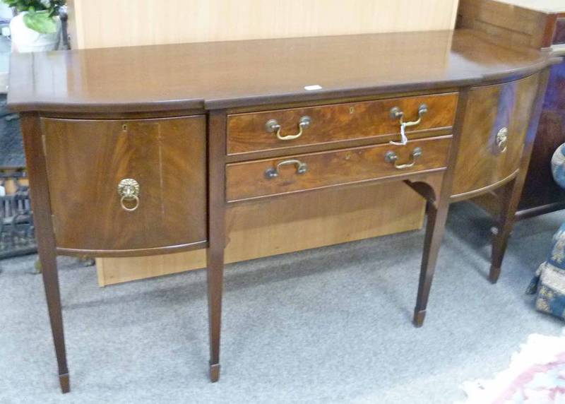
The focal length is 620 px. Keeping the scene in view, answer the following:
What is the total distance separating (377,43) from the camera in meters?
1.78

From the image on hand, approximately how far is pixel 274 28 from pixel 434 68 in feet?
1.61

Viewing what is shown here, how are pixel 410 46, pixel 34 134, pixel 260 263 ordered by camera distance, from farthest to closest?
pixel 260 263 > pixel 410 46 > pixel 34 134

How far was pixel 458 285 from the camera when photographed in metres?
2.04

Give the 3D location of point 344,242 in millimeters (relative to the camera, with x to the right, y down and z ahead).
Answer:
(221, 145, 2219)

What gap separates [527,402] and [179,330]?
3.06ft

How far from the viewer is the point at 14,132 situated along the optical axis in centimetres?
202

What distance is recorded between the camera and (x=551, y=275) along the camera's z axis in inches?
73.7

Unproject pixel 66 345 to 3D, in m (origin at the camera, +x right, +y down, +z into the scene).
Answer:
(-0.59, 0.39, 1.68)

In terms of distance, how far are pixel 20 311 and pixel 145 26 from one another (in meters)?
0.89

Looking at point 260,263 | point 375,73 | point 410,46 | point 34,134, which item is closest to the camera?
point 34,134

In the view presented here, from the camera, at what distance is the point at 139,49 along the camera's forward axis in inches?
62.2

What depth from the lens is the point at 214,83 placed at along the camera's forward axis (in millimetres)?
1353

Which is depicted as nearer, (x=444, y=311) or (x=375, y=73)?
(x=375, y=73)

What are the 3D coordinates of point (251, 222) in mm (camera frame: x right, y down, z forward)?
(-101, 67, 2000)

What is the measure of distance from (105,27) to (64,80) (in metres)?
0.32

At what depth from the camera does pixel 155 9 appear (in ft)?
5.29

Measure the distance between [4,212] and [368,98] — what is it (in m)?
1.24

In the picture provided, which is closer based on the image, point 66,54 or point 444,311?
point 66,54

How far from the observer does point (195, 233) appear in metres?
1.42

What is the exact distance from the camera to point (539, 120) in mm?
1918

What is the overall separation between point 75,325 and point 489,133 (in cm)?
126
